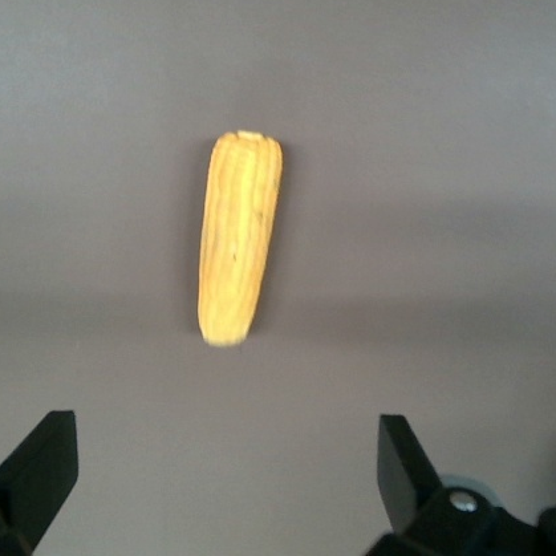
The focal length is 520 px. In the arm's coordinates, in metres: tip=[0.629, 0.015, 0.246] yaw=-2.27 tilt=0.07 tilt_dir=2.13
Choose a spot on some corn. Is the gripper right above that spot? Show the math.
Corn: pixel (239, 240)
Going straight down, the gripper lands at: (254, 270)
Gap right in the picture ≈ -0.010 m
Gap up in the picture ≈ 0.023 m
Picture right, in the arm's axes = (cos(yaw), sin(yaw)) = (cos(-2.27), sin(-2.27)) = (-0.644, -0.765)
Picture up, in the arm's axes = (-sin(yaw), cos(yaw)) = (0.765, -0.644)
Move = gap right * picture right + gap up * picture up = -0.010 * (-0.644, -0.765) + 0.023 * (0.765, -0.644) = (0.024, -0.007) m
Goal = tip + move = (0.629, 0.015) + (0.024, -0.007) = (0.653, 0.008) m
Length of the move = sqrt(0.024^2 + (-0.007)^2) = 0.025 m
Lined up (within 0.02 m)? 0.025 >= 0.02, so no
